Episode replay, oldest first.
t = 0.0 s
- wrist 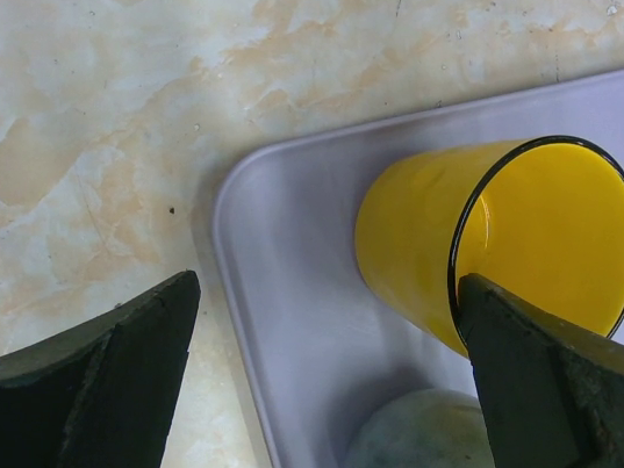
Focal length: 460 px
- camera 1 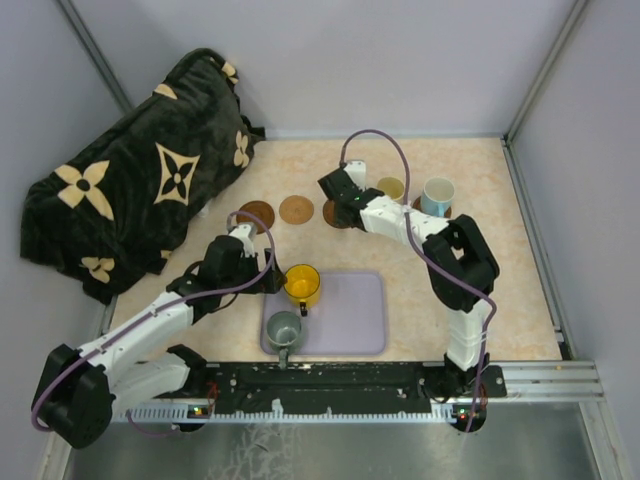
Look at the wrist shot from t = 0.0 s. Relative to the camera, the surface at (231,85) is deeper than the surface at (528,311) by 9 cm.
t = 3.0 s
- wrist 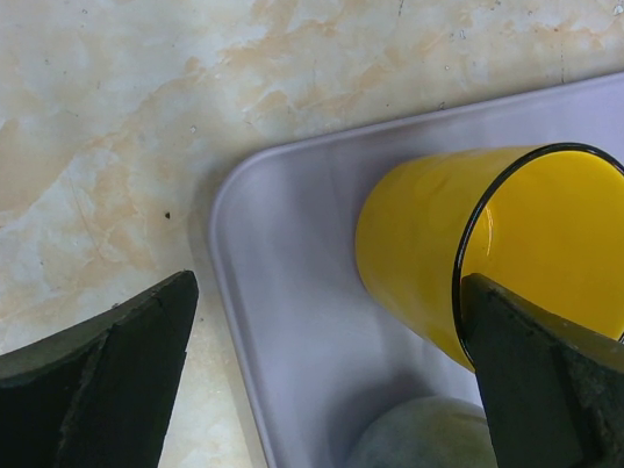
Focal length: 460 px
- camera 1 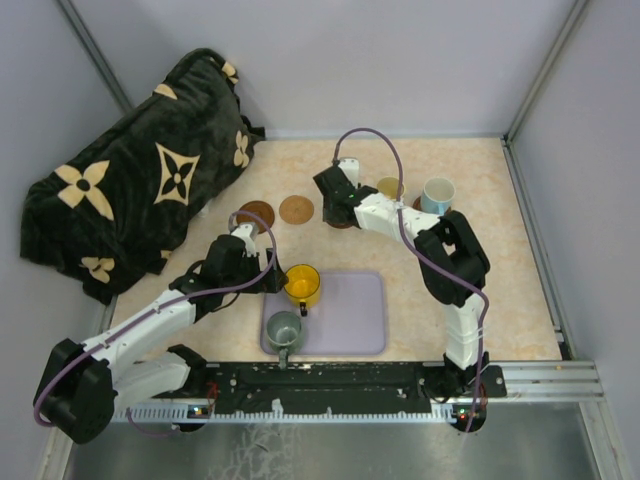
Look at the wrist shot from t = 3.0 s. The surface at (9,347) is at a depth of 18 cm.
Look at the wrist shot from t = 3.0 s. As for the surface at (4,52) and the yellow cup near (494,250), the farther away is the yellow cup near (494,250).
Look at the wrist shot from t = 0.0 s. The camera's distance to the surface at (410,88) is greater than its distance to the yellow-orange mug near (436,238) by 8 cm.
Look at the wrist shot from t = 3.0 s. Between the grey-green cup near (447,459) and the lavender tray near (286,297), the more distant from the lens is the lavender tray.
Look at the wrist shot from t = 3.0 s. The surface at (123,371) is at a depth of 10 cm.
